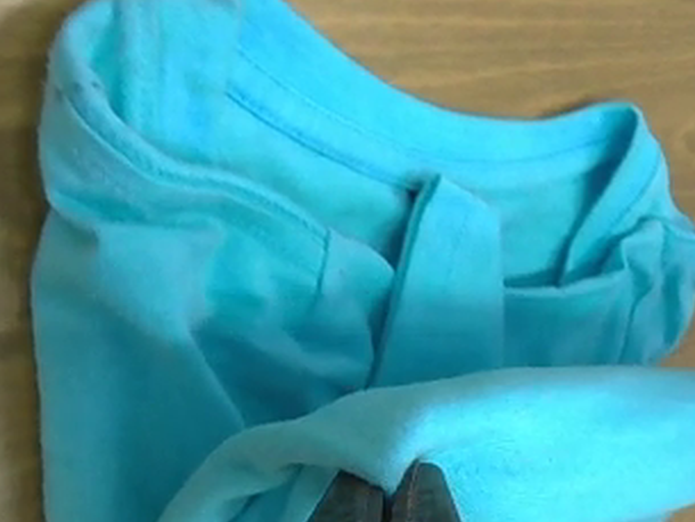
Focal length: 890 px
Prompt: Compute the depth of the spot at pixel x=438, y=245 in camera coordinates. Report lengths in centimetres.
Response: around 23.6 centimetres

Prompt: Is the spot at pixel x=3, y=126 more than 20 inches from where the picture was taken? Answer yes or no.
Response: no

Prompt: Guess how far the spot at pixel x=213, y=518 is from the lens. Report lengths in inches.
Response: around 6.4 inches

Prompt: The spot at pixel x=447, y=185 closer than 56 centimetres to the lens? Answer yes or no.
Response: yes

